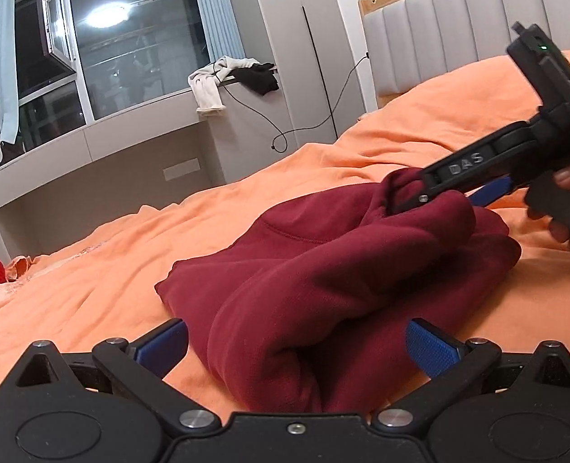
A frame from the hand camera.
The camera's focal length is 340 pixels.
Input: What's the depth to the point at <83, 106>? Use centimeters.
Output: 201.6 cm
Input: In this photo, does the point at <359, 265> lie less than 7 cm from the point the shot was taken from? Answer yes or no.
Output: no
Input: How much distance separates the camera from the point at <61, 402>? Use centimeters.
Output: 5.8 cm
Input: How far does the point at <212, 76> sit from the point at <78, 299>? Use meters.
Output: 1.720 m
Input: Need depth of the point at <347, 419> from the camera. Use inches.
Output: 2.3 in
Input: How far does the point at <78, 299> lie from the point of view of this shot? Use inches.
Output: 16.7 in
